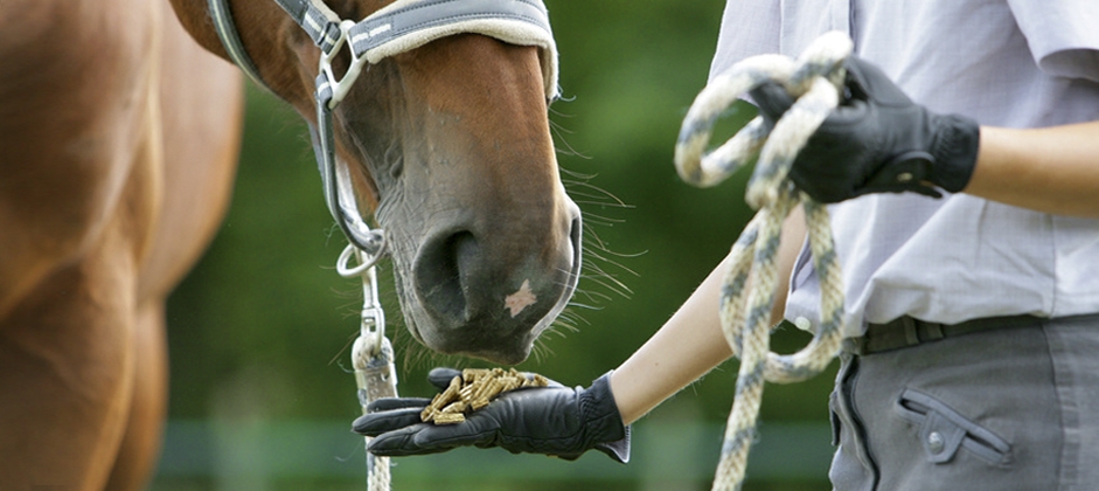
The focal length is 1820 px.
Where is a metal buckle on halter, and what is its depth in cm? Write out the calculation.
Pixel: (350, 69)
Edge pixels: (333, 108), (348, 20)
Apparent span = sqrt((348 - 333)^2 + (108 - 20)^2) = 89 px
Physical span: about 6.6 cm
Depth = focal length * physical span / apparent span = 1820 * 6.6 / 89 = 135.0 cm
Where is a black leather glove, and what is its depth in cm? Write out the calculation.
Pixel: (505, 422)
Edge pixels: (353, 424), (621, 420)
Apparent span = sqrt((621 - 353)^2 + (424 - 420)^2) = 268 px
Physical span: about 20.8 cm
Depth = focal length * physical span / apparent span = 1820 * 20.8 / 268 = 141.3 cm
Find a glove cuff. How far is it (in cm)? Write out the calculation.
Pixel: (604, 420)
Edge pixels: (592, 382), (618, 461)
Apparent span = sqrt((618 - 592)^2 + (461 - 382)^2) = 83 px
Physical span: about 6.4 cm
Depth = focal length * physical span / apparent span = 1820 * 6.4 / 83 = 140.3 cm
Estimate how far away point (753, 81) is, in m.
1.046
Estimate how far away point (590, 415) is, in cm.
141.8
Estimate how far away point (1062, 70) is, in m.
1.157
